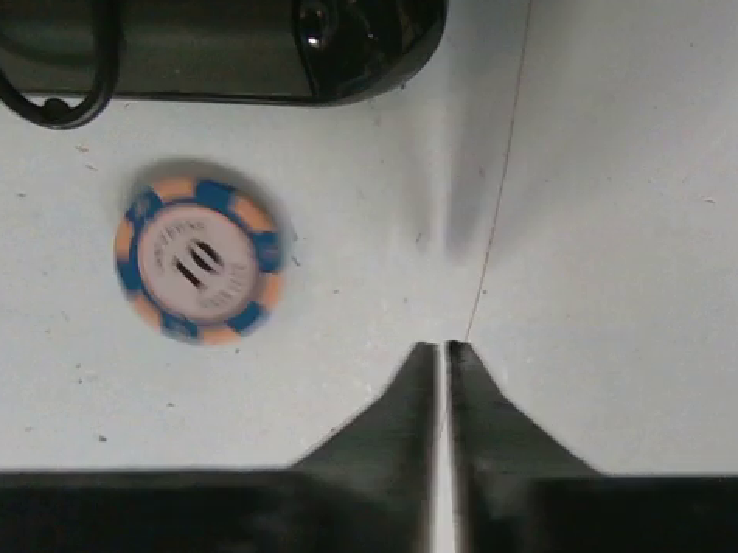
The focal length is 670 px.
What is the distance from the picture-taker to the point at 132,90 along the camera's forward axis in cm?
12.9

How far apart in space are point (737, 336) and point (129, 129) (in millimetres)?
150

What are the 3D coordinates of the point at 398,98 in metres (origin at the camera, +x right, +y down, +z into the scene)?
(0.006, -0.037, 0.141)

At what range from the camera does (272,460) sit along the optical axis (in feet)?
0.28

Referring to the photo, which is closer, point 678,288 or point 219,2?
point 219,2

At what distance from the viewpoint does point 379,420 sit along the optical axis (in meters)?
0.10

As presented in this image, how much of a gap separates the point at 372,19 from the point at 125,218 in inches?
3.38

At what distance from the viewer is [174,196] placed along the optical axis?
0.16 metres

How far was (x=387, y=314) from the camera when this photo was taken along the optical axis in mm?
169

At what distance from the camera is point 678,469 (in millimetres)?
75

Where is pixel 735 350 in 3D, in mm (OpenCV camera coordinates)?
(91, 18, 156)

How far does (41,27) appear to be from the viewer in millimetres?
122

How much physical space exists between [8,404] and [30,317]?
0.04m

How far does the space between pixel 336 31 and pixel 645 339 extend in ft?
0.34

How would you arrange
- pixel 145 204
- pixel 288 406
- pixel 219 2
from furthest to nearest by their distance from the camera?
pixel 288 406, pixel 145 204, pixel 219 2

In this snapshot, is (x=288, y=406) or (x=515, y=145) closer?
(x=515, y=145)

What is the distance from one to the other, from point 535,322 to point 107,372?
0.12 m

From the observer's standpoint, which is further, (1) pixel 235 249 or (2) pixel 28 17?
(1) pixel 235 249

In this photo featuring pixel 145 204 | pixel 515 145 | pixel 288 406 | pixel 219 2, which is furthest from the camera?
pixel 288 406

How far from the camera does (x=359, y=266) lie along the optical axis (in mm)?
163

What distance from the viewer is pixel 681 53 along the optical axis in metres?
0.12

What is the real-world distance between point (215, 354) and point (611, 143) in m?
0.12

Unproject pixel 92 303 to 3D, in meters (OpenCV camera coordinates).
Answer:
(-0.072, 0.007, 0.184)
